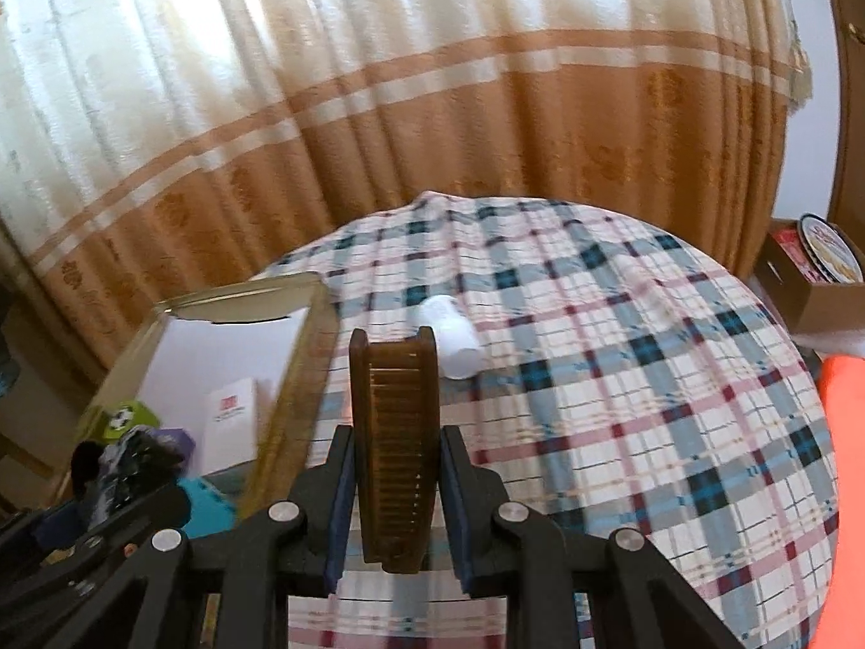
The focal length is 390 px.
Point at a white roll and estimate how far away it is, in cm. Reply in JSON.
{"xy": [450, 337], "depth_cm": 24.9}
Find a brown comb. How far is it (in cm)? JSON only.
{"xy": [396, 445], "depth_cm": 10.5}
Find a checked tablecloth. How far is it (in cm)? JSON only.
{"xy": [612, 407], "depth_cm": 20.8}
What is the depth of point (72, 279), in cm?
74.4
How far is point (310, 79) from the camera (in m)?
0.488
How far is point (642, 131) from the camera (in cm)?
52.3
